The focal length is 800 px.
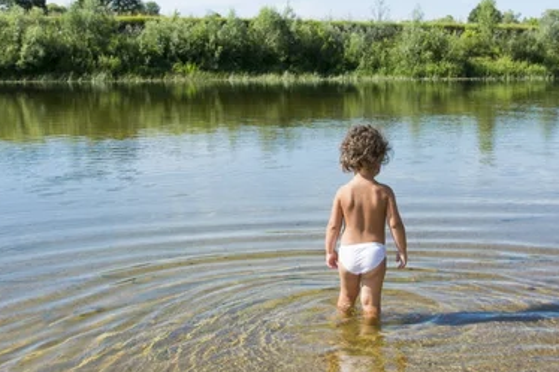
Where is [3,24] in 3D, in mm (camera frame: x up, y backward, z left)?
(14675, -73019, 25030)

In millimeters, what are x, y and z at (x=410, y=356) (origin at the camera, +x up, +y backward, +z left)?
(-1392, -6579, -1071)

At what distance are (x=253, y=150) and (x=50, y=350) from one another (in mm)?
13816

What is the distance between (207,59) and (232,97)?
107ft

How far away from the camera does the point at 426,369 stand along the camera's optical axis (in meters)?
6.30

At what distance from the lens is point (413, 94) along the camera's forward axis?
46.9 m

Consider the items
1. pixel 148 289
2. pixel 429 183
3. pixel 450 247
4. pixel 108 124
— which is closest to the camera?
pixel 148 289

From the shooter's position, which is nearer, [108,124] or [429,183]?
[429,183]

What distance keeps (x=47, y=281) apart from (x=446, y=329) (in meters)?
4.53

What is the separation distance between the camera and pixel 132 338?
7.18 metres

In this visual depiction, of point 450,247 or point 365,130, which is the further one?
point 450,247

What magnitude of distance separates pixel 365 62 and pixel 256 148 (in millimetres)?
59173

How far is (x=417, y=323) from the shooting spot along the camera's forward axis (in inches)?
290

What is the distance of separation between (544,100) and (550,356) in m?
35.6

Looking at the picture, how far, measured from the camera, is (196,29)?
3026 inches

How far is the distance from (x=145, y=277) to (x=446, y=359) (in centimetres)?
392

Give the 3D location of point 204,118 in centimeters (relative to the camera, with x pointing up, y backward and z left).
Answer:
(256, -3050, 287)

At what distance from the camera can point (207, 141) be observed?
74.4ft

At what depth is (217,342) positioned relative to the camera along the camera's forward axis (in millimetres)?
6999

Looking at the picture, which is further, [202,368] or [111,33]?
[111,33]

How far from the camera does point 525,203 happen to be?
42.7 ft

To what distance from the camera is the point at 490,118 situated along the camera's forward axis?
28.9 meters

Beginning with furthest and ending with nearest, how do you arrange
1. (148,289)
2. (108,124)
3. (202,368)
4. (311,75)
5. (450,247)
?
(311,75) > (108,124) > (450,247) > (148,289) > (202,368)
